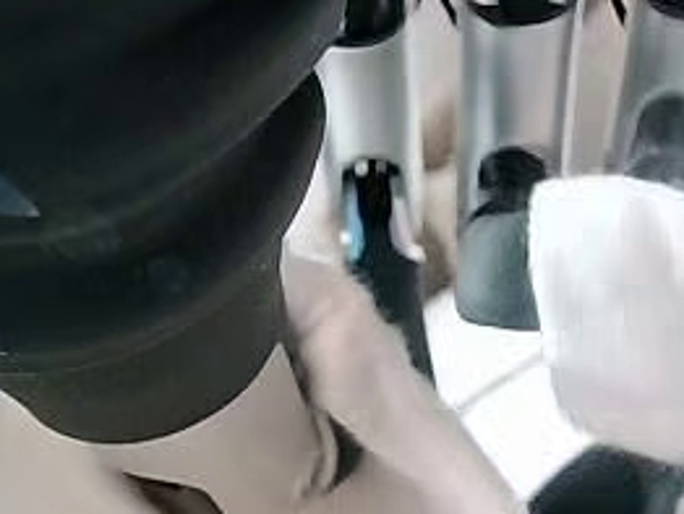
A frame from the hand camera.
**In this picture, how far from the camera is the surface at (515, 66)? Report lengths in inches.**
The depth is 5 inches.

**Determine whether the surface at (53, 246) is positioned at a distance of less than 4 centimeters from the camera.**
no

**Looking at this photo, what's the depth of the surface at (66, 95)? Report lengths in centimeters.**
It's about 6 centimeters away.

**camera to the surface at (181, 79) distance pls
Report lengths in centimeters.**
The depth is 7 centimeters.

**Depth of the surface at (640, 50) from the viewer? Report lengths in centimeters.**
That's 14 centimeters.

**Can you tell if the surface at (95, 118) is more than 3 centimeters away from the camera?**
yes

